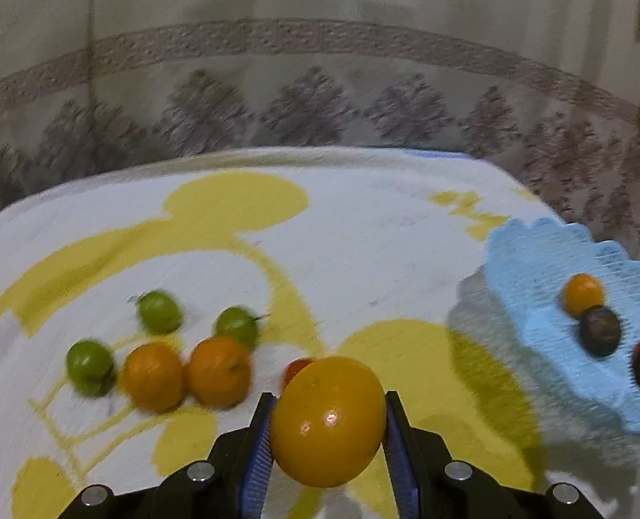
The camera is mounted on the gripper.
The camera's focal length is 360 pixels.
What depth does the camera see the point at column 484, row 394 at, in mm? 204 millimeters
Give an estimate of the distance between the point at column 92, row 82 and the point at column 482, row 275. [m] 0.511 meters
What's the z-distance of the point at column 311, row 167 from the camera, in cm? 44.0 centimeters
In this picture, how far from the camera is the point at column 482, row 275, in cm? 29.0 centimeters
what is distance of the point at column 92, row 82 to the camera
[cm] 36.9 centimeters
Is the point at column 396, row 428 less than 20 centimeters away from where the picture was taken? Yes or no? yes
